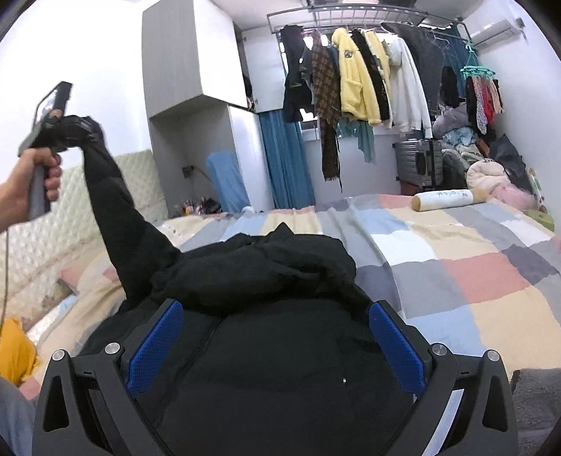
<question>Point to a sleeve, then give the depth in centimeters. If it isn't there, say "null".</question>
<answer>(x=119, y=215), 36.6 centimetres</answer>
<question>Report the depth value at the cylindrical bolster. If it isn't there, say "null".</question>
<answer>Depth: 70.8 centimetres.</answer>
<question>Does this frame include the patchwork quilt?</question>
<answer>yep</answer>
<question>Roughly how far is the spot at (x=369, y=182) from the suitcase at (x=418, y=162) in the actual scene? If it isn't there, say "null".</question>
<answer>Roughly 70.7 centimetres.</answer>
